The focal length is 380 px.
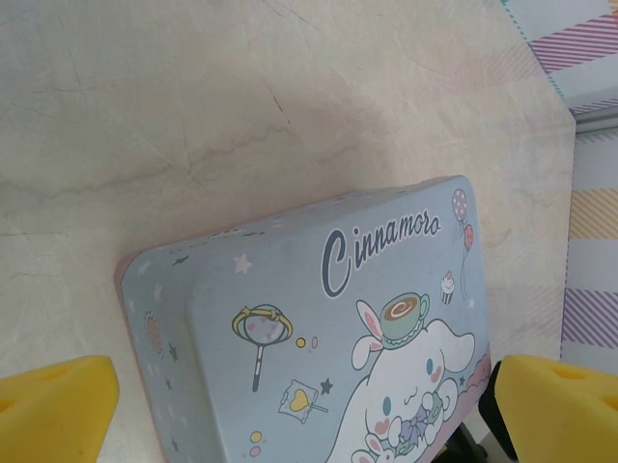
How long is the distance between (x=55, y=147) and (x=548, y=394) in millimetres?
172

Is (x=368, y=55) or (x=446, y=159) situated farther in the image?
(x=446, y=159)

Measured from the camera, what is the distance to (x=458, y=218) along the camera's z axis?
19.6cm

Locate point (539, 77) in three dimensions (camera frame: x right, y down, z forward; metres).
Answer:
(0.322, -0.212, 0.512)

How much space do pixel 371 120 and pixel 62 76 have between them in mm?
189

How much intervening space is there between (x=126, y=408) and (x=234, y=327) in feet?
0.29

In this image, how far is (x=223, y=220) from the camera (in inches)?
7.51

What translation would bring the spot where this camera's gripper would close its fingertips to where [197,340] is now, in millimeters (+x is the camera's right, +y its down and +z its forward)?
(-30, -6, 10)

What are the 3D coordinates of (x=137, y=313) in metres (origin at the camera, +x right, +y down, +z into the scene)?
(-0.064, 0.031, 0.145)

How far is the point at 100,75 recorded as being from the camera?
0.502 feet

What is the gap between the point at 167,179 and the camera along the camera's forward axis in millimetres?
172

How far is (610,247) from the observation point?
2.029ft

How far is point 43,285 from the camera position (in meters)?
0.14

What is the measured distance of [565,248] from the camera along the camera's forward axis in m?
0.59

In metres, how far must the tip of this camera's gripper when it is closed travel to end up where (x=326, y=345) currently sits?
0.04

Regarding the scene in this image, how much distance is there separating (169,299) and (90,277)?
0.06 meters

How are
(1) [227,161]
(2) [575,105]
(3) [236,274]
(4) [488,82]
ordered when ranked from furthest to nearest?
(2) [575,105] > (4) [488,82] > (1) [227,161] > (3) [236,274]

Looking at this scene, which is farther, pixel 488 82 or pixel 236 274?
pixel 488 82

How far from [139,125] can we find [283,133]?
0.08m

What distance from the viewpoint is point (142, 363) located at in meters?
0.16

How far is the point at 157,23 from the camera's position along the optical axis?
168 mm

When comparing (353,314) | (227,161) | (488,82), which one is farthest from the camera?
(488,82)

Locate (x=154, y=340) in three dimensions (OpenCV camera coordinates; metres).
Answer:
(-0.053, 0.038, 0.134)

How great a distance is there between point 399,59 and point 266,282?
0.25 metres

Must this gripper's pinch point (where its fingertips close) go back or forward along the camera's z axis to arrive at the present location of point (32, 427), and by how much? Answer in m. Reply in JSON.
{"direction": "back", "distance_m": 0.027}

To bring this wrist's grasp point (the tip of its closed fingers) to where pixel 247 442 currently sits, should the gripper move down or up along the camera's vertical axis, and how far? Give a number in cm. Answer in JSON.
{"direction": "down", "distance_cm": 2.7}

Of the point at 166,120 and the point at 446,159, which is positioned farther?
the point at 446,159
